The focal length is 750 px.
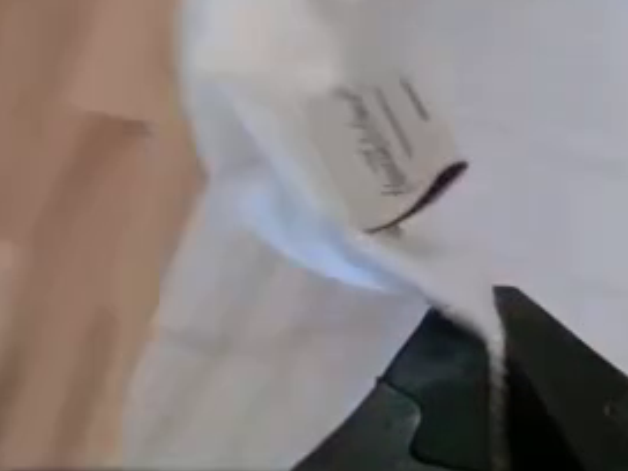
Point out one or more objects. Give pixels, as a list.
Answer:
- sewn label (382, 155)

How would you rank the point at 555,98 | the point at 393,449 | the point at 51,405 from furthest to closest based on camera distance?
the point at 555,98 → the point at 51,405 → the point at 393,449

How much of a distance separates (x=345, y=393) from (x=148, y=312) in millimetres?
99

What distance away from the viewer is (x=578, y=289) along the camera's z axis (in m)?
0.387

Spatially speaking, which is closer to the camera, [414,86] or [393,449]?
[393,449]

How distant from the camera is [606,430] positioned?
63 millimetres

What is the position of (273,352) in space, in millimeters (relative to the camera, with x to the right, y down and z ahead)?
(-18, 55, 363)

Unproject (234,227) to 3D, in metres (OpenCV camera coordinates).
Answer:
(-0.038, -0.004, 0.379)

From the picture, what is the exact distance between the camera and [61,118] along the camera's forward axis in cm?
38.3

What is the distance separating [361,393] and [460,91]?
0.569ft

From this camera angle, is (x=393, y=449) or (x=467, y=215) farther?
(x=467, y=215)

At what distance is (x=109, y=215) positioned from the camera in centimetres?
37.2

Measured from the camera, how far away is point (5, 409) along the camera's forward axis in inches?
13.37

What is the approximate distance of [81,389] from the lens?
1.136 feet

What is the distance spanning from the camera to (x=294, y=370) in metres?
0.361

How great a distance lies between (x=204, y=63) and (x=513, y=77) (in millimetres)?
172

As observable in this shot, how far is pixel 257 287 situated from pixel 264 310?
1.2 centimetres

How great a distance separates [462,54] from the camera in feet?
1.360
